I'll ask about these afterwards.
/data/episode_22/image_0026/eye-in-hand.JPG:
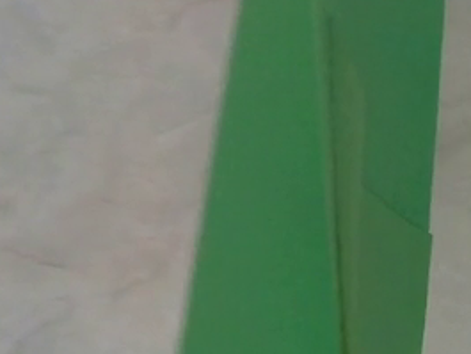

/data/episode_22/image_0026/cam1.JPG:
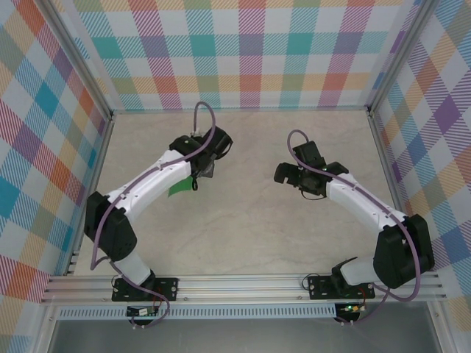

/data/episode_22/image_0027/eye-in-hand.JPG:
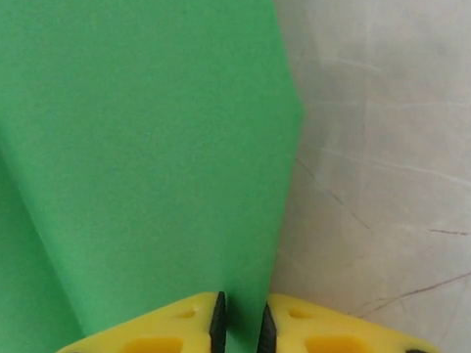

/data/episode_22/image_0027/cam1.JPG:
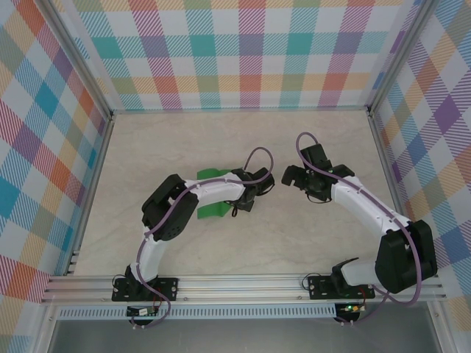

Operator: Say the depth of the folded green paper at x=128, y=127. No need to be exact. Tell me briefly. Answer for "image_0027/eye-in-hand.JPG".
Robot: 92 millimetres or so.
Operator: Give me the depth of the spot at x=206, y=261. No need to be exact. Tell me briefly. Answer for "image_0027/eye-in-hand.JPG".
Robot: It's 93 millimetres away.
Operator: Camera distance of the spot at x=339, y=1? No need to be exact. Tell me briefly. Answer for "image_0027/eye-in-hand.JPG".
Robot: Looks like 75 millimetres.
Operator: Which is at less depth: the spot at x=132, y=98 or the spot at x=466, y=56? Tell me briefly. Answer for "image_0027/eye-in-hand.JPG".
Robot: The spot at x=466, y=56, I think.
